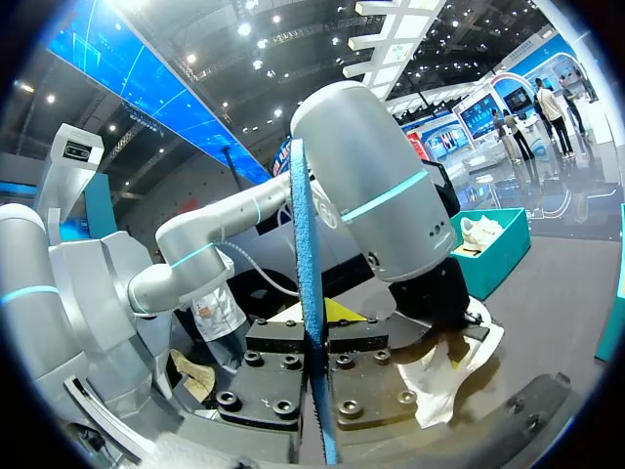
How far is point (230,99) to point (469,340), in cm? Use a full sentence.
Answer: Point (230,99) and point (469,340) sit about 628 centimeters from each other.
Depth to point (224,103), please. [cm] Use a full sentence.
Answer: In this image, the depth of point (224,103) is roughly 462 centimeters.
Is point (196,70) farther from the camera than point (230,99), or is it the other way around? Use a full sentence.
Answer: Comparing point (196,70) with point (230,99), the object at greater depth is point (230,99).
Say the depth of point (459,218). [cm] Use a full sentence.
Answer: In camera coordinates, point (459,218) has a depth of 75 centimeters.
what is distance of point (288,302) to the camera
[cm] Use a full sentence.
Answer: In this image, the depth of point (288,302) is roughly 273 centimeters.
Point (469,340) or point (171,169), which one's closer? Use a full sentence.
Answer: Between point (171,169) and point (469,340), the lens is nearest to point (469,340).
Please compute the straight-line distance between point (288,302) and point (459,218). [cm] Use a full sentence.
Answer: Taking depth into account, point (288,302) and point (459,218) are 249 centimeters apart.
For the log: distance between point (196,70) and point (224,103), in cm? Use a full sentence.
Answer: A straight line from point (196,70) to point (224,103) would be 137 centimeters long.
